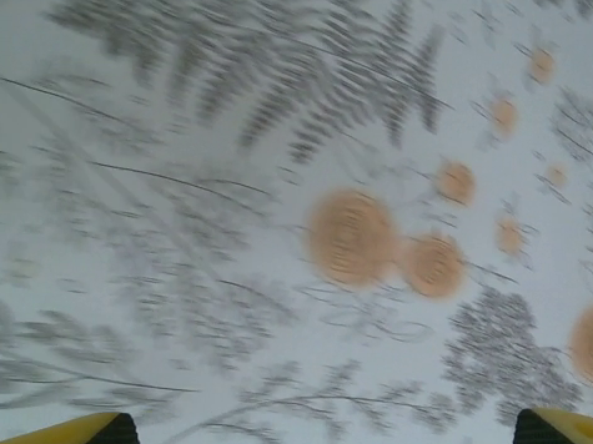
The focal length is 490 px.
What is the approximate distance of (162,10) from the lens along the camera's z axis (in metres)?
0.191

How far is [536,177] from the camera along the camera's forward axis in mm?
232

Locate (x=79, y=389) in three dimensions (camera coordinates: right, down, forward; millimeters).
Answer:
(-77, 60, 171)

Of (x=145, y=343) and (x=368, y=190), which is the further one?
(x=368, y=190)

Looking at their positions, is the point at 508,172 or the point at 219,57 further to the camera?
the point at 508,172

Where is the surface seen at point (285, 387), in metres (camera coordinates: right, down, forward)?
(-0.004, 0.066, 0.191)

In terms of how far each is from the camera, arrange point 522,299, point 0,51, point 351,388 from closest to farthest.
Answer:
point 0,51
point 351,388
point 522,299

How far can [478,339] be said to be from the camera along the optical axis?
0.217 m

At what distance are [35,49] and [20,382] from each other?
0.116 m

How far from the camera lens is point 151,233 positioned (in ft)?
0.598

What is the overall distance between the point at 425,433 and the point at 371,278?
73mm

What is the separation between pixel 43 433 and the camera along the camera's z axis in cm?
8.1

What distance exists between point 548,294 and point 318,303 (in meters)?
0.118

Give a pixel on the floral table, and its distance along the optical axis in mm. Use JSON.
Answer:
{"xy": [287, 116], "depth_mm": 201}

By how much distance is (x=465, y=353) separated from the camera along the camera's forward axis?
8.43 inches

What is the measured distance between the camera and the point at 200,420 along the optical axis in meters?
0.181

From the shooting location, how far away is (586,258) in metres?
0.237

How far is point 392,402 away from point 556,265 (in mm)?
107
